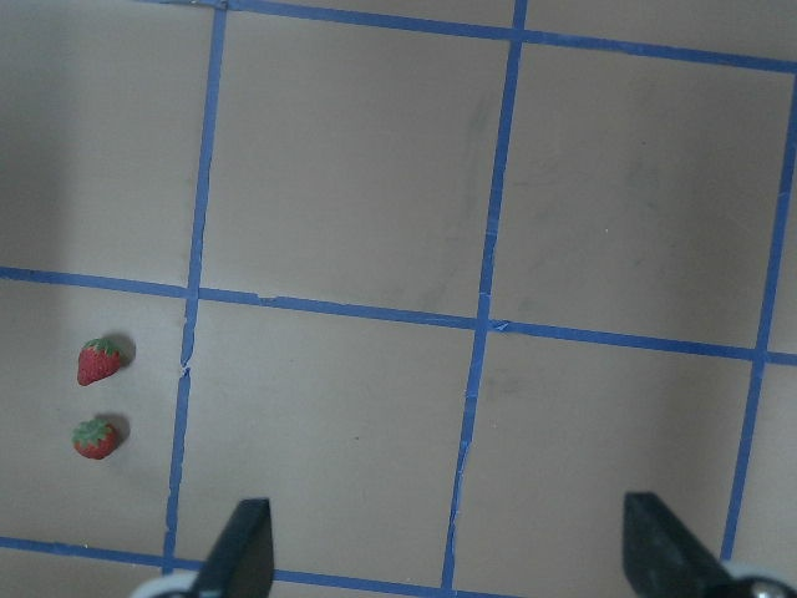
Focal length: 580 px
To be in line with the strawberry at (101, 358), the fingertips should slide 254 millimeters to the left.
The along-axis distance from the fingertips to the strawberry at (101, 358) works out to 297 millimeters.
